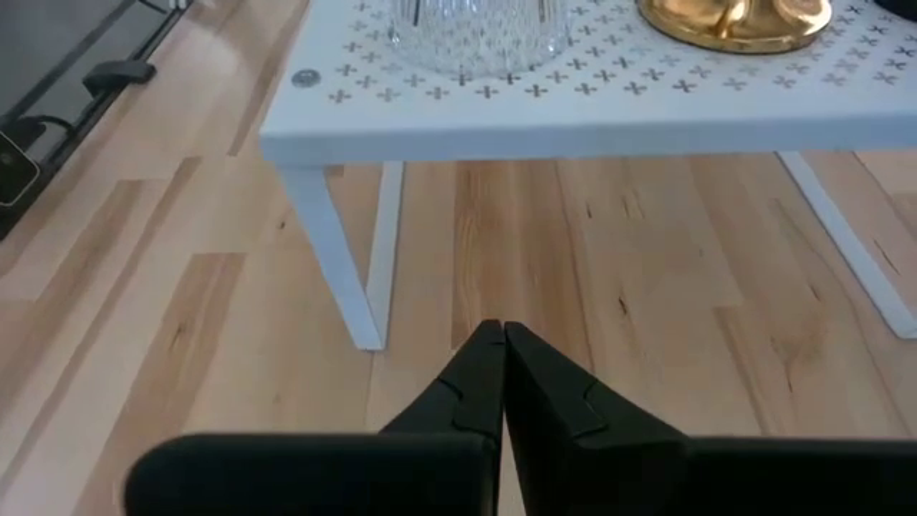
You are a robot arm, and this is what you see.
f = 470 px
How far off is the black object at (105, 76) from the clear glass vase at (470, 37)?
roughly 43.4 cm
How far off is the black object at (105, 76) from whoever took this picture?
Around 42.8 cm.
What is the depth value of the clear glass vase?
Maybe 16.5 cm.
